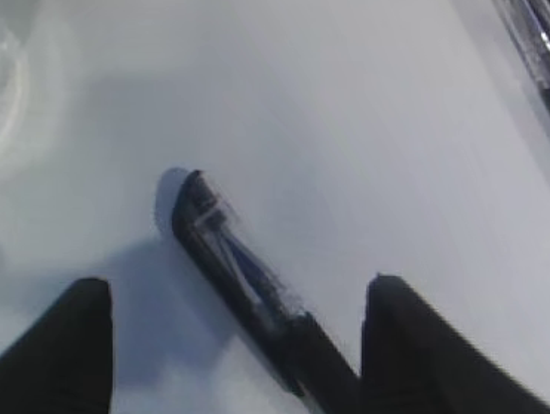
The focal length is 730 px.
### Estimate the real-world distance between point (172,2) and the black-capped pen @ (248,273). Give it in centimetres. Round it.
6 cm.

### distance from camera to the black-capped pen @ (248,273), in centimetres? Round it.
16 cm.

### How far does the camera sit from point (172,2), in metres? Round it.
0.17 m.

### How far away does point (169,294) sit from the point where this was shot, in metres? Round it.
0.16 m.

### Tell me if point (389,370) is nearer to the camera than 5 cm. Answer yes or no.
No.

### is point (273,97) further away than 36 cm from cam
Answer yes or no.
No.

